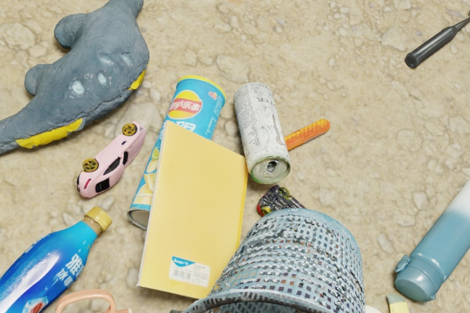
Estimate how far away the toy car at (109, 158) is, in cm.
78.6
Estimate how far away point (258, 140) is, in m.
0.82
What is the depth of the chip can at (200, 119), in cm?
80.9
